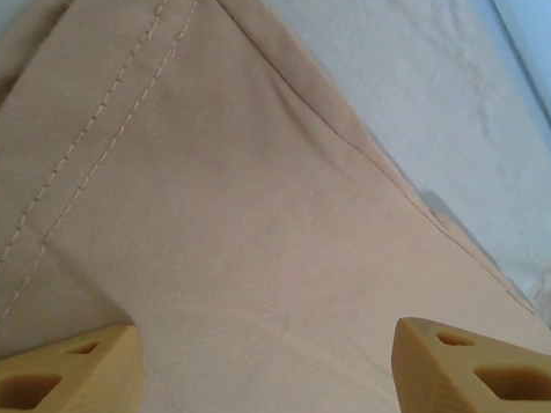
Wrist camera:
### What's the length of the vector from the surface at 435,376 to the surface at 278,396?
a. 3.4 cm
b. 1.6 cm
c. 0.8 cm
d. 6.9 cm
d.

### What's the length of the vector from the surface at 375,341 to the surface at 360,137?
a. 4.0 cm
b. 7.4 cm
b.

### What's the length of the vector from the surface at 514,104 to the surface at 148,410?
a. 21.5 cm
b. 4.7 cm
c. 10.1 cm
a.

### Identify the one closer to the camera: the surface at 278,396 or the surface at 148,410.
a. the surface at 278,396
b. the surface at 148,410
b.

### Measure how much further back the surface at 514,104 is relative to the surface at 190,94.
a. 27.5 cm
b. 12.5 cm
b.

